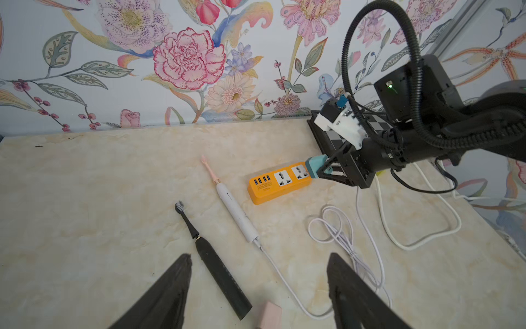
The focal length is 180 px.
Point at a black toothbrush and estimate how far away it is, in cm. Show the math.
Position in the image: (219, 273)
Opposite edges: (176, 203), (246, 314)
Size in the image = sqrt((246 - 176)^2 + (314 - 203)^2) = 131 px
Actual size ≈ 21.4 cm
Depth = focal length * actual size / size in the image = 180 * 21.4 / 131 = 29.4 cm
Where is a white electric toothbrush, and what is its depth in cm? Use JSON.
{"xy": [236, 211], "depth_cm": 37.0}
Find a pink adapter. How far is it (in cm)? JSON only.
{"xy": [270, 314], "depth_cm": 26.4}
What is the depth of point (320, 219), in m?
0.400
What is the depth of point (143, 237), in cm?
32.8
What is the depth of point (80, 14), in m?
0.314
